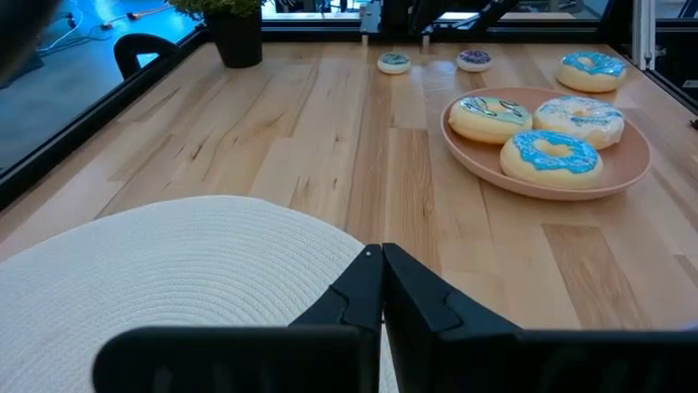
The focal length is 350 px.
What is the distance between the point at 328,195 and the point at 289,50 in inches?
15.80

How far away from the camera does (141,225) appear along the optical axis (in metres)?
0.303

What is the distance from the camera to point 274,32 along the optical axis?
2.131 feet

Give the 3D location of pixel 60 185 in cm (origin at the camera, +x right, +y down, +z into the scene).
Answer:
(-29.2, -1.6, 35.1)

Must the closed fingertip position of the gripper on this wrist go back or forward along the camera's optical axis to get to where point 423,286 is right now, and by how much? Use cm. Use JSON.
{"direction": "back", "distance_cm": 3.4}

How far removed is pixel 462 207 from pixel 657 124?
0.277 meters

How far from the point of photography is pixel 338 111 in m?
0.449

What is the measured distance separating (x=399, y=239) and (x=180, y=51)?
539mm

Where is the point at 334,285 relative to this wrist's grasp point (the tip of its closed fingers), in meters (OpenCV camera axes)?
(-0.014, -0.001, -0.033)

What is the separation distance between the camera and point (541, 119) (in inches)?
14.01

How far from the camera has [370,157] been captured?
0.373m

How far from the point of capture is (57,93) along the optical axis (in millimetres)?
2501

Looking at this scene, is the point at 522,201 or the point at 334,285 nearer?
the point at 334,285

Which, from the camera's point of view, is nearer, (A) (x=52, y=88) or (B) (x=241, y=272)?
(B) (x=241, y=272)

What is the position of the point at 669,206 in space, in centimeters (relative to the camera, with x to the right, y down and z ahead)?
(27.7, 0.5, 30.5)

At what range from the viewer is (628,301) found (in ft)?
0.782

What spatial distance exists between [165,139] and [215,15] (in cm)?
20.9

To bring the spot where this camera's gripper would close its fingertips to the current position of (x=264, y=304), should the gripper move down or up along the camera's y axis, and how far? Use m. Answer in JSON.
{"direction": "down", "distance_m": 0.052}

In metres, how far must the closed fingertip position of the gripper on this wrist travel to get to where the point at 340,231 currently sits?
0.183

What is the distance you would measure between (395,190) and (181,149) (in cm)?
24.5

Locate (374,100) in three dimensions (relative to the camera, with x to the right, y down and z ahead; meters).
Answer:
(0.031, -0.132, 0.469)

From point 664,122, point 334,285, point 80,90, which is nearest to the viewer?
point 334,285

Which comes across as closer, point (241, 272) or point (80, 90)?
point (241, 272)

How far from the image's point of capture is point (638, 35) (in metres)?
0.502

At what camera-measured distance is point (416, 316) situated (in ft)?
0.226

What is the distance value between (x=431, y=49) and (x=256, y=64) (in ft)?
0.964

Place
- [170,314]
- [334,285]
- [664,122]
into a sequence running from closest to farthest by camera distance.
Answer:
[334,285], [170,314], [664,122]
